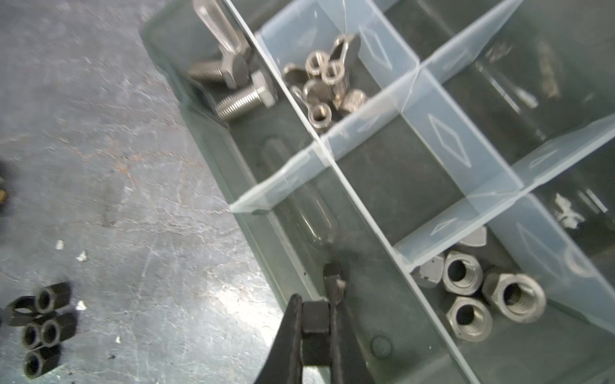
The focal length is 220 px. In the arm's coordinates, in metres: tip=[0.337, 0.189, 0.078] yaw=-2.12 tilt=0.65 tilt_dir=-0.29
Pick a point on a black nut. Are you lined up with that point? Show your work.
Black nut: at (314, 324)
Spot straight below the gripper: (312, 310)
Gap right in the picture ≈ 0.003 m
Gap up in the picture ≈ 0.002 m
Picture right, in the arm's axes = (cos(yaw), sin(yaw)) = (cos(-2.12), sin(-2.12)) = (-0.522, -0.853)
Picture up, in the arm's axes = (-sin(yaw), cos(yaw)) = (0.853, -0.522)
Move = gap right × picture right + gap up × picture up = 0.003 × (-0.522, -0.853) + 0.002 × (0.853, -0.522) = (0.000, -0.004) m
Target = tip + move = (0.337, 0.189) + (0.000, -0.004) = (0.337, 0.185) m
Length of the move = √(0.000² + (-0.004)²) = 0.004 m
Lined up (within 0.02 m)? 0.004 < 0.02, so yes
